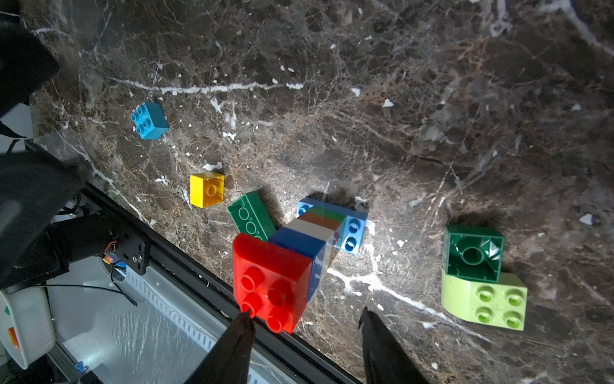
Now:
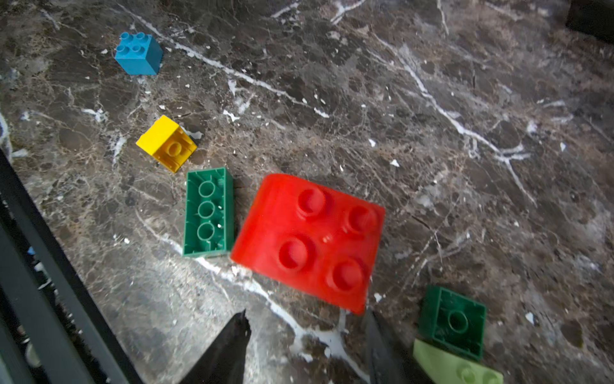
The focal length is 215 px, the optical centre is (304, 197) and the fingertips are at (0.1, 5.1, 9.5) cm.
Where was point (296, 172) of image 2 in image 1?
[298, 162]
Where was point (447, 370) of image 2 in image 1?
[465, 293]
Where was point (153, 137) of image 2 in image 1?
[194, 194]
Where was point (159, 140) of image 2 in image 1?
[200, 195]
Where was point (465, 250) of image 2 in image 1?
[492, 171]
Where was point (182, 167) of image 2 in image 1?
[225, 195]
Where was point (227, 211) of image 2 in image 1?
[263, 223]
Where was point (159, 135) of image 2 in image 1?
[197, 192]
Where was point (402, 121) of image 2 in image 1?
[385, 38]
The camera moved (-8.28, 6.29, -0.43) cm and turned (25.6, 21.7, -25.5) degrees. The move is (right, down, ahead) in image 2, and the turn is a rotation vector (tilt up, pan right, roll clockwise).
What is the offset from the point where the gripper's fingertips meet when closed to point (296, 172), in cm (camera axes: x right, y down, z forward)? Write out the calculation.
Match in image 1: (298, 162)
Lens distortion: small
Corrected for the turn = (298, 162) rotated by (-25.6, -21.7, 25.5) degrees = (207, 240)
Parallax in x = 207 - 296 = -89 px
Pixels from centre = 207 - 304 = -97 px
Depth = (focal length * move right - pixels from centre * move ahead) / parallax = (215 * (-8.28) - (-97) * (-0.43)) / (-89) = (-1780.2 - 41.71) / (-89) = -1821.91 / (-89) = 20.5 cm
Right of the camera ≈ -0.7 cm
Down from the camera ≈ -2.2 cm
From the fingertips = (right, down, depth) - fingertips = (-0.7, -2.2, 20.5) - (0.1, 5.1, 9.5) = (-0.8, -7.3, 11.0) cm
If I closed now, would that point be between the fingertips? no
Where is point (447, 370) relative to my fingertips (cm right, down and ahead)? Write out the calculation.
Match in image 1: (465, 293)
Lens distortion: small
Corrected for the turn = (465, 293) rotated by (-25.6, -21.7, 25.5) degrees = (315, 478)
Parallax in x = 315 - 447 = -132 px
Pixels from centre = 315 - 304 = 11 px
Depth = (focal length * move right - pixels from centre * move ahead) / parallax = (215 * (-8.28) - 11 * (-0.43)) / (-132) = (-1780.2 - (-4.73)) / (-132) = -1775.47 / (-132) = 13.5 cm
Right of the camera ≈ 9.0 cm
Down from the camera ≈ 10.1 cm
From the fingertips = (right, down, depth) - fingertips = (9.0, 10.1, 13.5) - (0.1, 5.1, 9.5) = (8.9, 5.0, 4.0) cm
If I closed now, would that point be between the fingertips? no
